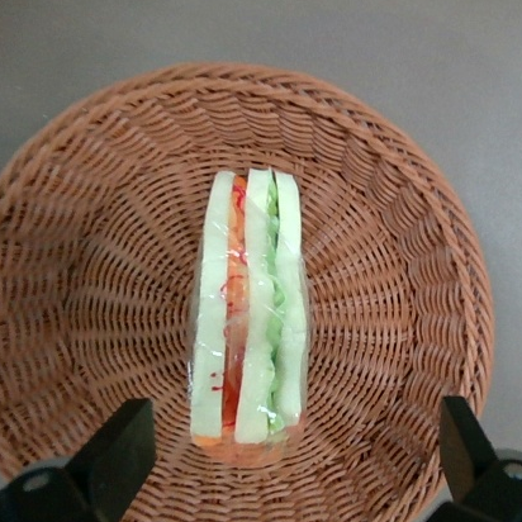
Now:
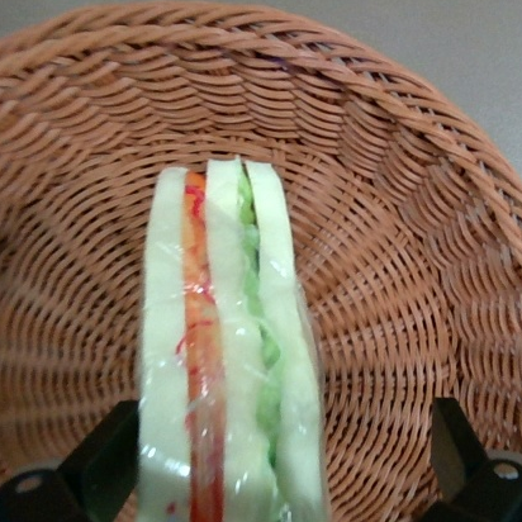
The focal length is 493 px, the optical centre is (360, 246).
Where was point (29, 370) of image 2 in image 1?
[109, 303]
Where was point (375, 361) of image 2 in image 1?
[353, 322]
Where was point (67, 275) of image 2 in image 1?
[143, 239]
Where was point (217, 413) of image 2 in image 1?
[242, 328]
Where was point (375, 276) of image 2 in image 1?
[359, 261]
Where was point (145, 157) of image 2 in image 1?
[204, 161]
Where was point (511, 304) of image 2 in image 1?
[450, 290]
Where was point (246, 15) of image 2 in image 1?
[287, 77]
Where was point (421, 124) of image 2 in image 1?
[395, 160]
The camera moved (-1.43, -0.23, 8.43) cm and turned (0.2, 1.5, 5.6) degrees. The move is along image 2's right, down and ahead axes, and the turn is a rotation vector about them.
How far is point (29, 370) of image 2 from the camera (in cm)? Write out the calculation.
In image 1: (109, 303)
Lens distortion: small
With the camera's turn undone = (109, 303) rotated by (-0.2, -1.5, -5.6) degrees = (99, 331)
Disparity in x = 99 - 29 = 70 px
Pixels from centre = 99 - 360 = -261 px
Depth = (focal length × move right - pixels from centre × move ahead) / disparity = (493 × (-1.43) - (-261) × 8.43) / 70 = (-704.99 - (-2200.23)) / 70 = 1495.24 / 70 = 21.4 cm
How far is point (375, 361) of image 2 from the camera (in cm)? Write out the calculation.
In image 1: (353, 322)
Lens distortion: small
With the camera's turn undone = (353, 322) rotated by (-0.2, -1.5, -5.6) degrees = (348, 325)
Disparity in y = 325 - 361 = -36 px
Pixels from centre = 325 - 246 = 79 px
Depth = (focal length × move down - pixels from centre × move ahead) / disparity = (493 × (-0.23) - 79 × 8.43) / (-36) = (-113.39 - 665.97) / (-36) = -779.36 / (-36) = 21.6 cm
